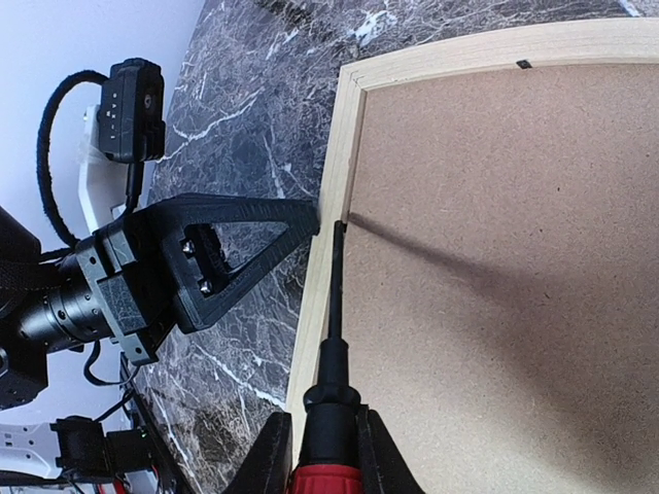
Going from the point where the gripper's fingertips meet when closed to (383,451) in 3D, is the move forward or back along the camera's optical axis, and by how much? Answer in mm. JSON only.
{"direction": "back", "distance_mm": 25}

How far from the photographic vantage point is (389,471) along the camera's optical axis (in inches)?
2.41

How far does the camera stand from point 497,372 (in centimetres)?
11.4

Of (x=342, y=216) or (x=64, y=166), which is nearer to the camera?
(x=342, y=216)

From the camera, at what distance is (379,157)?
0.540 ft

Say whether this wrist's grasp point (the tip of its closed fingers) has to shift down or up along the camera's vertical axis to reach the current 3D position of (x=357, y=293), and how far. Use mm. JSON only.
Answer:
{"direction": "up", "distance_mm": 30}

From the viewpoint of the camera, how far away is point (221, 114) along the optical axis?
334 mm

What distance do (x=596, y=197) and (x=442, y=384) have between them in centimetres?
9.3

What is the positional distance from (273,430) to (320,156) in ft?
0.568

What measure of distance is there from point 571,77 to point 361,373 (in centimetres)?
15.7

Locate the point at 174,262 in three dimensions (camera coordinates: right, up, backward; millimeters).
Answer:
(-68, -7, -155)

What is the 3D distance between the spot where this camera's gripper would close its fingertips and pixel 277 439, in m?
0.023

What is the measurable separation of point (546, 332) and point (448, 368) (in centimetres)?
4.2

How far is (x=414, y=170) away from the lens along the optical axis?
150 mm

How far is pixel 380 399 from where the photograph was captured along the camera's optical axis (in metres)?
0.149

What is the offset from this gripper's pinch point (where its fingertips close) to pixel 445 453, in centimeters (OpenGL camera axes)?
(5.1, -3.3, -2.8)

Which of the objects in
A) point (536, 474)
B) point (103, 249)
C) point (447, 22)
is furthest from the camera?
point (447, 22)

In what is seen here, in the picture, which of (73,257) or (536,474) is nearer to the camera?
(536,474)

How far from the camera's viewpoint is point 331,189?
0.186m

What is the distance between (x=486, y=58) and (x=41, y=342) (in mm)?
287

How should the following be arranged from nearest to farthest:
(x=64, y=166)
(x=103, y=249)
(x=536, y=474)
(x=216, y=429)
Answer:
(x=536, y=474)
(x=103, y=249)
(x=216, y=429)
(x=64, y=166)

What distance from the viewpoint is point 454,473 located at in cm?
11.7

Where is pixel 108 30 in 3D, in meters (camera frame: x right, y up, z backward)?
(-0.338, 0.348, -0.421)

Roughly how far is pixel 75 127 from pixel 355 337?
0.526 metres

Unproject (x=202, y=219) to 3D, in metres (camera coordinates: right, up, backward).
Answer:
(-0.053, 0.013, -0.155)

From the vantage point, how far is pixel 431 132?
0.475 ft

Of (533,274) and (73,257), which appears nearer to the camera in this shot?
(533,274)
